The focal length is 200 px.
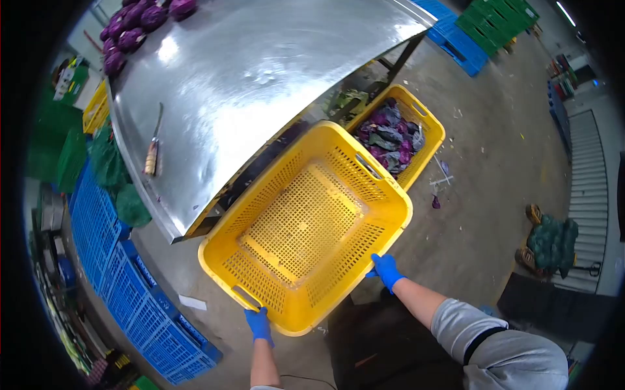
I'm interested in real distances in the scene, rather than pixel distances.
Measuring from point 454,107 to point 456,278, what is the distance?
167.8cm

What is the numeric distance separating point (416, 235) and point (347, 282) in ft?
3.24

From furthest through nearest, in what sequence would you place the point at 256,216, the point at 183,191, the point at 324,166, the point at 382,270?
the point at 324,166, the point at 256,216, the point at 382,270, the point at 183,191

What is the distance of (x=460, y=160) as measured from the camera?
5.178ft

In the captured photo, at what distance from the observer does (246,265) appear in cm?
71.5

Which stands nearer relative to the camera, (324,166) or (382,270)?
(382,270)

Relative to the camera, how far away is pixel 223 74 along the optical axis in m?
0.40

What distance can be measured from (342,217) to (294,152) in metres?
0.40

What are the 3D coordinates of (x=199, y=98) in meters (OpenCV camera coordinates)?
(-0.330, -0.250, 0.385)

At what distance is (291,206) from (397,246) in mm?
894

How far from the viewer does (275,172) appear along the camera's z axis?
0.59 meters

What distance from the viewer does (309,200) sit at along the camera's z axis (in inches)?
33.98

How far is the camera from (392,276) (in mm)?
488

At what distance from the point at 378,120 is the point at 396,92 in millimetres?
226

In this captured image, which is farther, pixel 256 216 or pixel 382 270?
pixel 256 216

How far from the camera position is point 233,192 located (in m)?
0.76

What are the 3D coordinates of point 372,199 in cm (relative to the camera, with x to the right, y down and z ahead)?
(17.7, 0.8, 80.5)

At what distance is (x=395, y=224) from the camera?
644mm

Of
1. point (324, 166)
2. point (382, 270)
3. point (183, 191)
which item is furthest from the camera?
point (324, 166)

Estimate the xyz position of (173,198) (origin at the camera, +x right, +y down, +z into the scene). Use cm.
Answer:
(-35.9, 0.2, 35.9)

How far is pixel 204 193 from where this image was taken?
0.38 m

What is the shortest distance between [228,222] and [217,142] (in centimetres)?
25.9
